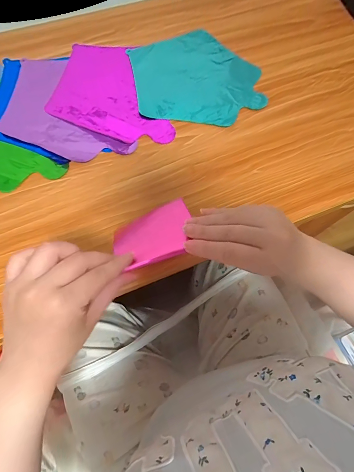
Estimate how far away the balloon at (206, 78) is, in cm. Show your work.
Endpoints: (133, 75), (261, 75)
Real size ≈ 23.3 cm
Apparent size = 261 − 133 = 128 px
Focal length ≈ 280 px
Depth = focal length × real size / apparent size = 280 × 23.3 / 128 = 51.0 cm
